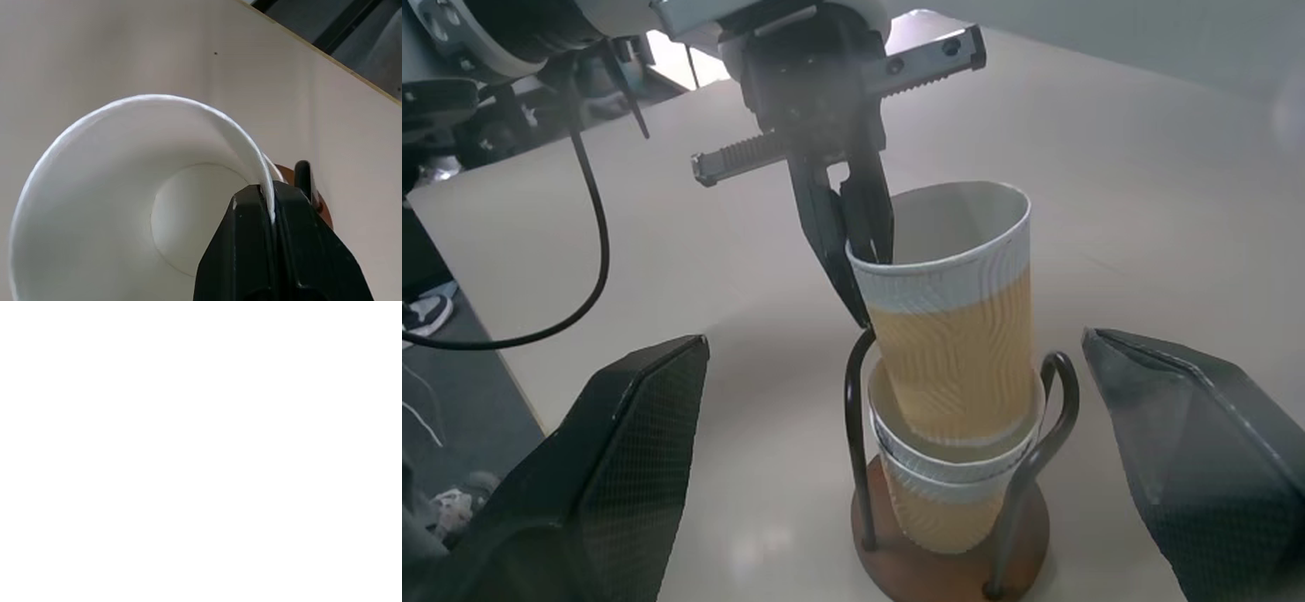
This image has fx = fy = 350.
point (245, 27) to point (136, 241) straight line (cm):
23.2
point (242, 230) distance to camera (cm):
7.0
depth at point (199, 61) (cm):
31.4
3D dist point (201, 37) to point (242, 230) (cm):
27.9
